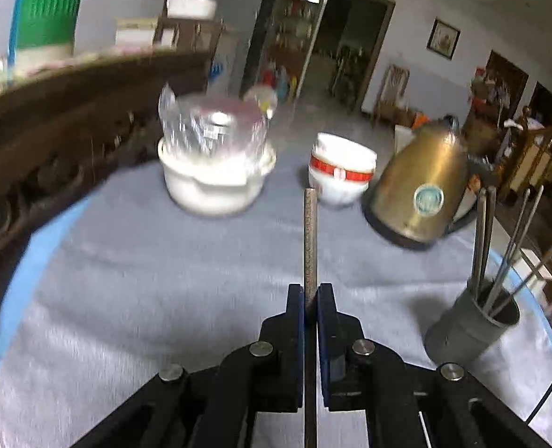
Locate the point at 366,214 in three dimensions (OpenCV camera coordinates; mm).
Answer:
(164, -18, 507)

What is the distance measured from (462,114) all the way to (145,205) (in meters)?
5.166

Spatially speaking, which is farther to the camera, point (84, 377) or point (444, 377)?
point (84, 377)

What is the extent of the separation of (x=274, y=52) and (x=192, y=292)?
4415 millimetres

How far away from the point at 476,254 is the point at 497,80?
541.7 cm

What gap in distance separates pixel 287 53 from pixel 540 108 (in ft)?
15.623

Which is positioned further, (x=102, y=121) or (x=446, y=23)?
(x=446, y=23)

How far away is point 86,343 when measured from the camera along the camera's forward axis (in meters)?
0.213

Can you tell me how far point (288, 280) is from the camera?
1.133ft

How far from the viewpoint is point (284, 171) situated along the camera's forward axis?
1.939 ft

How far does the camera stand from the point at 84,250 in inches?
11.87

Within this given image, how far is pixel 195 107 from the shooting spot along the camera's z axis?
0.332 m

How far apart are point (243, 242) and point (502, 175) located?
129.06 inches

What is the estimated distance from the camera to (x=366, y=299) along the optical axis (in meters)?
0.343

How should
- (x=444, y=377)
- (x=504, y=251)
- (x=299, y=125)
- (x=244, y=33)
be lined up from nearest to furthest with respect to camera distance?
(x=444, y=377) → (x=504, y=251) → (x=244, y=33) → (x=299, y=125)

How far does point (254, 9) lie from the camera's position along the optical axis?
2.103m

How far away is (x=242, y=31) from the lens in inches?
87.92

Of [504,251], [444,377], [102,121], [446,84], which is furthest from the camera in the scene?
[446,84]

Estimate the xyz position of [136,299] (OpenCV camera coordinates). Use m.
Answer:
(-0.149, 0.079, 0.273)

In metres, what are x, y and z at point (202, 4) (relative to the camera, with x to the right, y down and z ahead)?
(-0.471, -1.266, 1.287)

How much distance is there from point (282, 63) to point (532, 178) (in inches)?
148.80

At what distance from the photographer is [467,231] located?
0.566 meters

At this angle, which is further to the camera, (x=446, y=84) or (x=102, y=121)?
(x=446, y=84)
